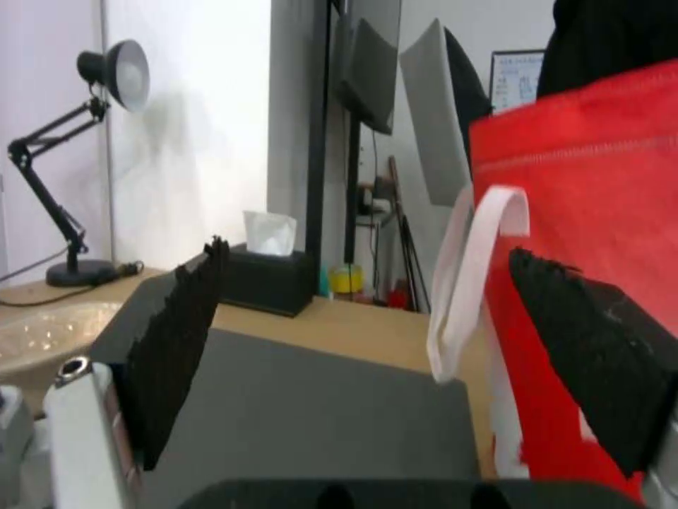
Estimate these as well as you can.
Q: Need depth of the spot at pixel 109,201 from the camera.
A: 1042 millimeters
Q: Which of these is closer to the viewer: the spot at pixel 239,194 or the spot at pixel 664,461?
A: the spot at pixel 664,461
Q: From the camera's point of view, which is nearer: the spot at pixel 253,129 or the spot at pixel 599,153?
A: the spot at pixel 599,153
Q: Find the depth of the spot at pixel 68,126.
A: 1006 millimeters
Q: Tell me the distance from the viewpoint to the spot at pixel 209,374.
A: 531 millimeters
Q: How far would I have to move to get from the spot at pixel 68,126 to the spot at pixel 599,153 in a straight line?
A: 1275 millimeters
